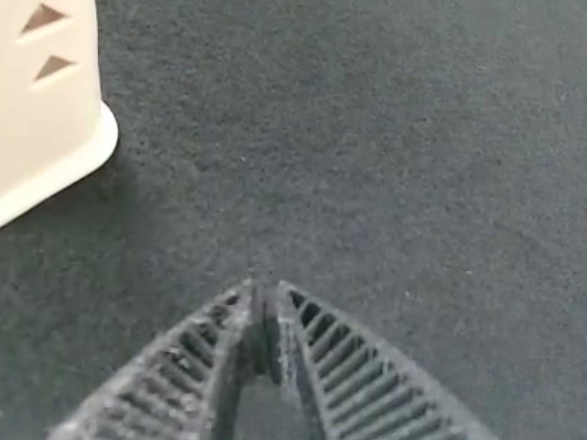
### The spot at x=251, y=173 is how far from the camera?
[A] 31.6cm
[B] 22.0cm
[B]

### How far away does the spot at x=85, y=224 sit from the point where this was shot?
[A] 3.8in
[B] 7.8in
[B]

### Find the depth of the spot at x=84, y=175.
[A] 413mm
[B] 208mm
[B]

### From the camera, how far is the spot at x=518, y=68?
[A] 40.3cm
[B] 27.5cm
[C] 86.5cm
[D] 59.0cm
[B]

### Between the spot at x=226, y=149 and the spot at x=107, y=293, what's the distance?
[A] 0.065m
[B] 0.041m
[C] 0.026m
[A]

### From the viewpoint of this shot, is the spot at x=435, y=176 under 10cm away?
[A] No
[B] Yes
[A]

